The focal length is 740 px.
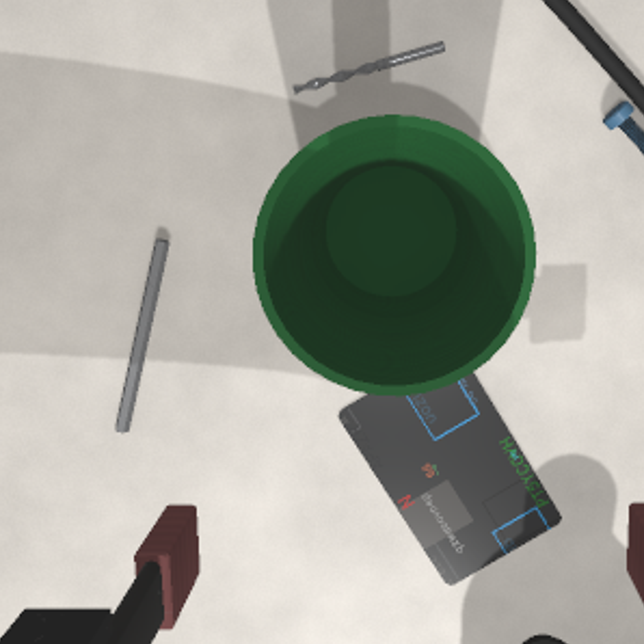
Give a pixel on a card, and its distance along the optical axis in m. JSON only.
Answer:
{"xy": [452, 474], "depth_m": 0.294}

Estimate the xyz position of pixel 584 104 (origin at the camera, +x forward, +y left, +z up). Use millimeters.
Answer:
(260, -96, 80)

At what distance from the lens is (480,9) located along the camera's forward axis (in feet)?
0.84

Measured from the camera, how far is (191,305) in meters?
0.29

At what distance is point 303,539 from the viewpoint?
30.6cm

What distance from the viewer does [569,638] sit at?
307mm

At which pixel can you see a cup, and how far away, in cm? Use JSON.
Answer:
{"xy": [394, 256], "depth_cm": 27.4}

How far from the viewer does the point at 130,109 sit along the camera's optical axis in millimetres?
273

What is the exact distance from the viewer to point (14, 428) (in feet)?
1.00

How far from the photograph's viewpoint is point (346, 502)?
301mm

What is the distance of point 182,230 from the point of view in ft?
0.92
